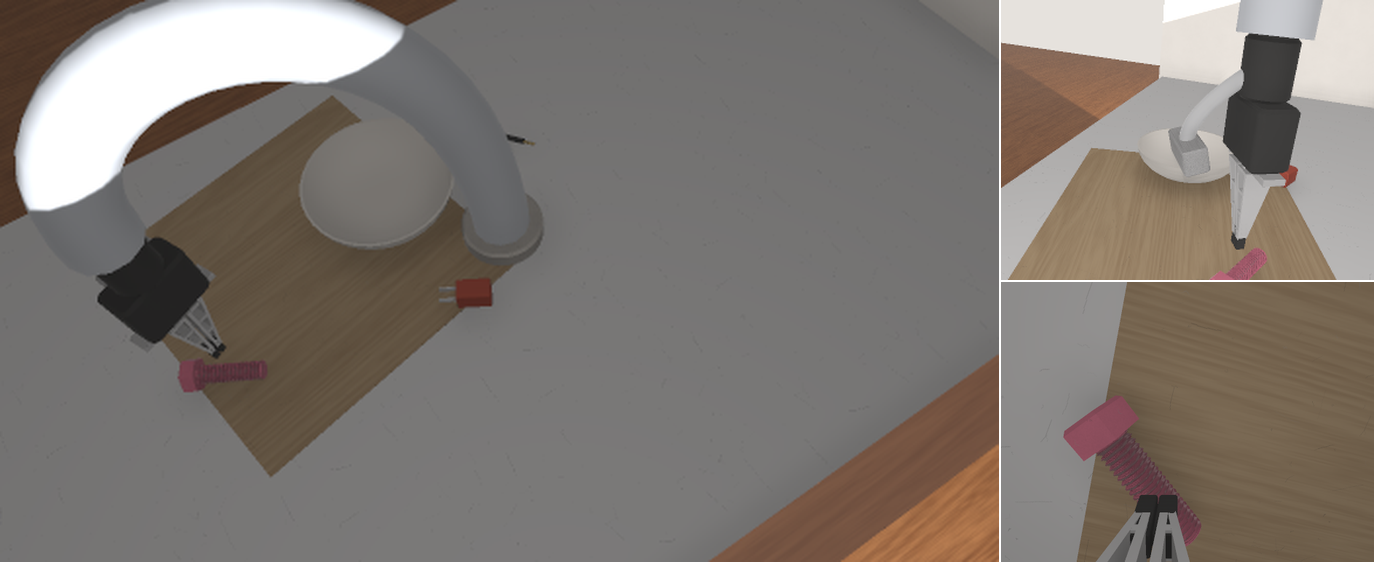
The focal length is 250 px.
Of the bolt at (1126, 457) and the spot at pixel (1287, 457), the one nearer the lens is the bolt at (1126, 457).
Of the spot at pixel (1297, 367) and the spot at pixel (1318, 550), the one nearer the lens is the spot at pixel (1297, 367).
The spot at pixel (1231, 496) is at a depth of 14.9cm.
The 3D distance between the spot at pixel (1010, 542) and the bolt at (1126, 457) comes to 10.7cm.
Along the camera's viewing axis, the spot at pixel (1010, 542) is 15.6cm out.
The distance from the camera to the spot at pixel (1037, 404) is 13.5cm.
